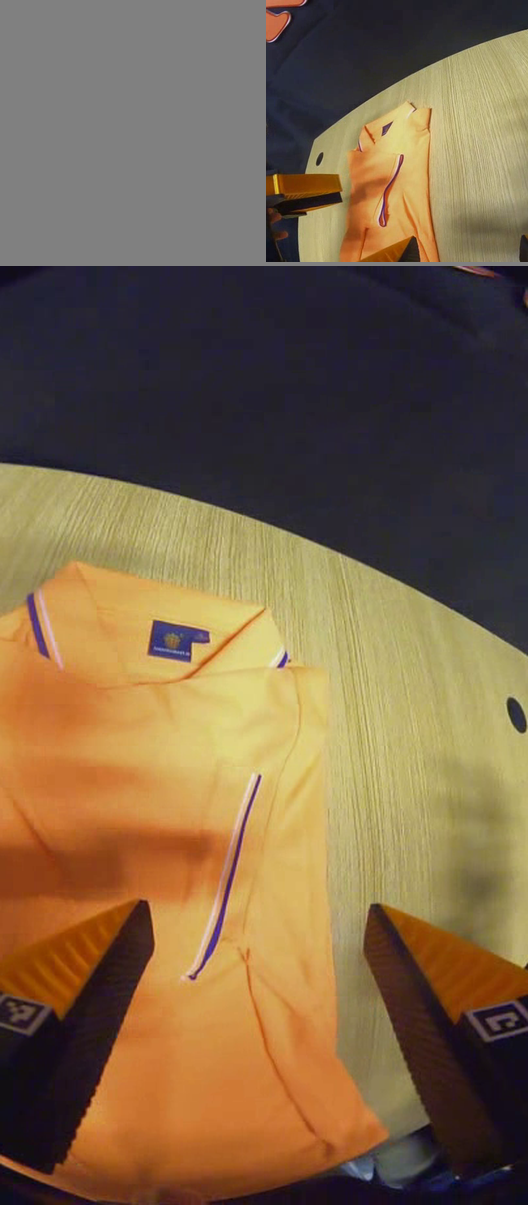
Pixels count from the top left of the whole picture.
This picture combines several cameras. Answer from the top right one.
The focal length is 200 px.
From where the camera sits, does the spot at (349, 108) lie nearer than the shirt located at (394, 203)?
no
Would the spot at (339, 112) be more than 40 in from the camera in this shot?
no
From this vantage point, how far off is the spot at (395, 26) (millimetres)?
389 mm
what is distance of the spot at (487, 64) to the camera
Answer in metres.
0.362 m
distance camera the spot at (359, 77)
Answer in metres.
0.542 m
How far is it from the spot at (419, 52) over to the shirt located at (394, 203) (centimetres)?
38.8 cm
